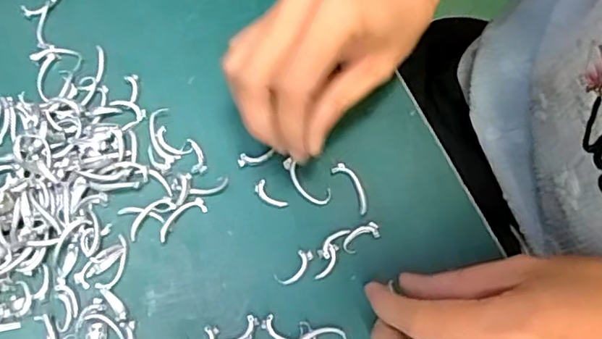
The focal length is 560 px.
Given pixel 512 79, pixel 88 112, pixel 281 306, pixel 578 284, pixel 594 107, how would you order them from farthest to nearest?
pixel 512 79 > pixel 88 112 > pixel 281 306 > pixel 594 107 > pixel 578 284

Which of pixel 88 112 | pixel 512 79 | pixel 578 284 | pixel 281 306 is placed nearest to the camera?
pixel 578 284

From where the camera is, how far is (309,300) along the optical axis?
0.28 m

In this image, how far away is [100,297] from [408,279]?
155 millimetres

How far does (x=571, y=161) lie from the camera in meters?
0.29

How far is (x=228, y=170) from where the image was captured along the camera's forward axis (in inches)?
12.00

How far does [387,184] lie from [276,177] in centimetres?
6.0

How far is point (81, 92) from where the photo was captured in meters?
0.32

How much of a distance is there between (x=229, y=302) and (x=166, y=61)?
145 millimetres

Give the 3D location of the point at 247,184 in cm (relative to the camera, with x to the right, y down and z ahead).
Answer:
(-2.8, 0.8, 30.2)

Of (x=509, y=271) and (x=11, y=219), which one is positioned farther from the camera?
(x=11, y=219)

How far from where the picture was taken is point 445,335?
22.8cm

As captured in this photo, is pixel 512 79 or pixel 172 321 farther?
pixel 512 79

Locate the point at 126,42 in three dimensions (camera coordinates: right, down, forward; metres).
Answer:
(-0.104, -0.076, 0.336)

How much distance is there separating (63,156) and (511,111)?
28.9 centimetres

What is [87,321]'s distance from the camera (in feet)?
0.94

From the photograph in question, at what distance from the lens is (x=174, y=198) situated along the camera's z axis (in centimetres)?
29.9

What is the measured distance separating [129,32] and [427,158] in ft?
0.62

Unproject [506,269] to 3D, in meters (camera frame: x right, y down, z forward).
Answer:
(0.092, 0.045, 0.252)

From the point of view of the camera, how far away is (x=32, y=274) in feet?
0.96

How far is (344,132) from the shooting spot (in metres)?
0.31

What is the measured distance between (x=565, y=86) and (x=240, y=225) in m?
0.18
